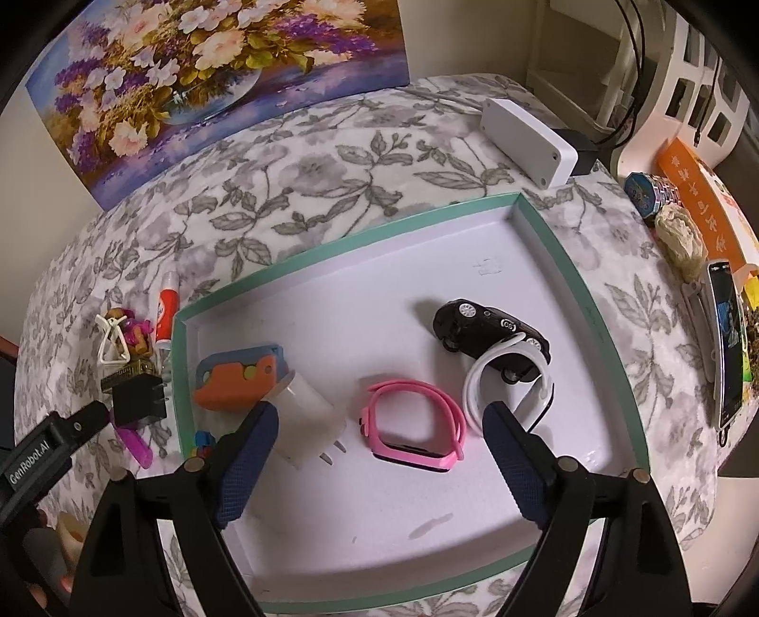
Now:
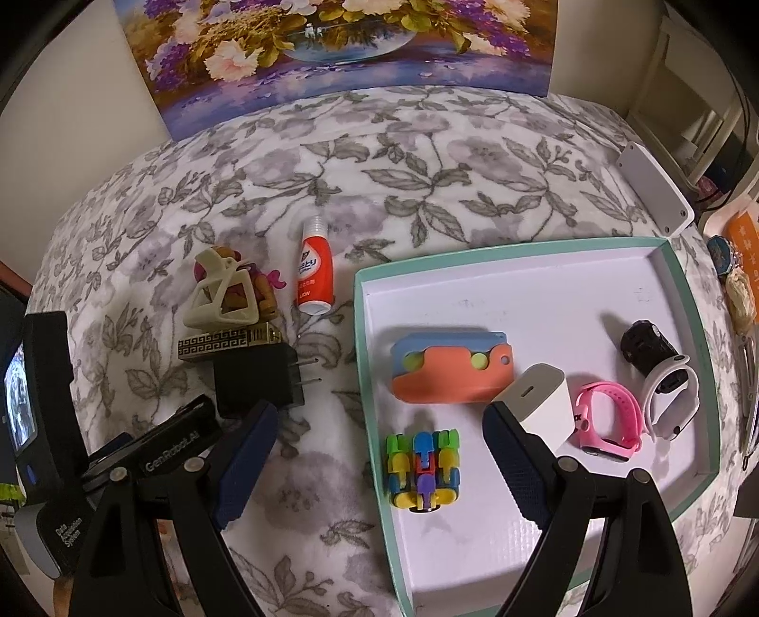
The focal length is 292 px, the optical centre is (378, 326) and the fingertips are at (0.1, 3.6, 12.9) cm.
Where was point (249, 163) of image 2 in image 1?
[142, 231]
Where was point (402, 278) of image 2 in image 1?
[212, 312]
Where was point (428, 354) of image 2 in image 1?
[214, 371]
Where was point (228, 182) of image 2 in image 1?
[128, 250]
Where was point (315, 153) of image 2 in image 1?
[179, 214]
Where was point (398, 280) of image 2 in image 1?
[210, 313]
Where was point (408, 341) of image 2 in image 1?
[207, 362]
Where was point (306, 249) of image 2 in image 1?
[159, 301]
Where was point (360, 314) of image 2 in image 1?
[179, 347]
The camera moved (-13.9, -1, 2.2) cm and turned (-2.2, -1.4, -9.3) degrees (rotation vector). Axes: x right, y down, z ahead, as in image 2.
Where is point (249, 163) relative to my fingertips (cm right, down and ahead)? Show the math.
Match in image 1: (142, 231)
Lens distortion: too large to triangulate
Estimated depth ≈ 24.3 cm
Right of the camera ≈ -13.1 cm
Down from the camera ≈ -16.6 cm
From the fingertips = (right, down, depth) − fingertips = (-13.1, -16.6, 24.3) − (0.1, 3.6, 12.9) = (-13.2, -20.2, 11.4) cm
If I closed now, would that point be between the fingertips? no
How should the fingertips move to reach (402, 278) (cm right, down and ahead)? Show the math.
Match in image 1: (212, 312)
Lens distortion: too large to triangulate
Estimated depth ≈ 18.6 cm
Right of the camera = (x − centre x) × depth ÷ focal length = (402 − 378) × 18.6 ÷ 292 = 1.5 cm
Down from the camera = (y − centre y) × depth ÷ focal length = (278 − 326) × 18.6 ÷ 292 = -3.1 cm
From the fingertips = (right, down, depth) − fingertips = (1.5, -3.1, 18.6) − (0.1, 3.6, 12.9) = (1.4, -6.7, 5.7) cm
If I closed now, would that point be between the fingertips? no
